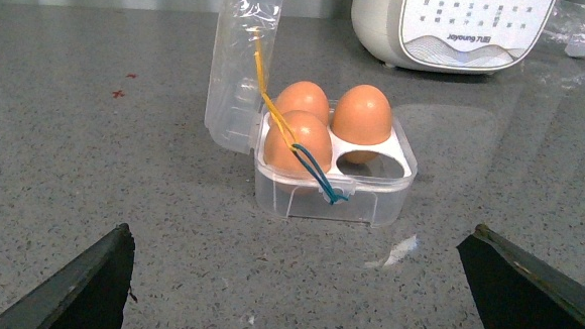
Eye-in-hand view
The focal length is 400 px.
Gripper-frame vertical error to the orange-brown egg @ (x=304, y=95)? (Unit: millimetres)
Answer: 30 mm down.
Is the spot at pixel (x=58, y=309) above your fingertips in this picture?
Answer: Nope.
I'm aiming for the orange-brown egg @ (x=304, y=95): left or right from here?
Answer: Right.
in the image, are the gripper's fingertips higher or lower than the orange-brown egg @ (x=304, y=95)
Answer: Lower.
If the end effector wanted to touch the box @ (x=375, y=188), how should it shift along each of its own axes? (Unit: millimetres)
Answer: 55 mm to the right, 60 mm down and 109 mm forward.
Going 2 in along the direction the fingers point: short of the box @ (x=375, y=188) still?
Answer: Yep.
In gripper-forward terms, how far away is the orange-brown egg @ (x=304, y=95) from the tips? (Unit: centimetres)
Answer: 17.4 cm.
